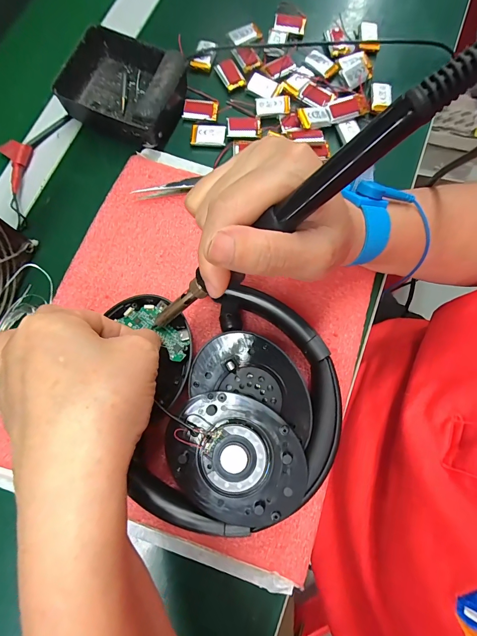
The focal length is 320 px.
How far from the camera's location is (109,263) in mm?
253

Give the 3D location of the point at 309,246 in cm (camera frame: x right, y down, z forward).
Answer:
(3.2, -3.2, 14.4)

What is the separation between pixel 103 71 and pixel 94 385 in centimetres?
31.6

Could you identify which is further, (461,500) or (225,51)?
(225,51)

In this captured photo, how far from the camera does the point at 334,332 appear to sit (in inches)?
9.56

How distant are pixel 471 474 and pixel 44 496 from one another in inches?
8.00

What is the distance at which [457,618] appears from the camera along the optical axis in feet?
0.47

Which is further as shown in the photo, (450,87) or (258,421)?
(258,421)

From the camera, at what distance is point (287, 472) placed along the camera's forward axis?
0.19 m

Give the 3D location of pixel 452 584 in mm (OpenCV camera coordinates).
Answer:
(102, 126, 152)

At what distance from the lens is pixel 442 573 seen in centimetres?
15.8

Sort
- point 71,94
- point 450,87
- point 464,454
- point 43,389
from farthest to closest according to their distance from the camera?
point 71,94 > point 464,454 > point 43,389 > point 450,87

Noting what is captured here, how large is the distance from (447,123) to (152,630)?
61.9 centimetres

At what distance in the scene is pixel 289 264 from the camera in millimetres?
142

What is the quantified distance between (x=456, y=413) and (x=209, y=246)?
0.611 feet

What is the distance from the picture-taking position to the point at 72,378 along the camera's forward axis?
0.13 meters

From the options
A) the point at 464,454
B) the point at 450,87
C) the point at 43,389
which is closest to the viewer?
the point at 450,87

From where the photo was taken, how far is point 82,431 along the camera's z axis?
0.12m

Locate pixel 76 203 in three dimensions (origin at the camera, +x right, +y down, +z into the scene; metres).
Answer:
(-0.139, -0.098, 0.273)

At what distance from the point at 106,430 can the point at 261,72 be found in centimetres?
33.7

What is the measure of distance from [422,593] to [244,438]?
117 mm

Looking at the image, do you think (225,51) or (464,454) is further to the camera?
(225,51)

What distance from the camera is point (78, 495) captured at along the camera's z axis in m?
0.11
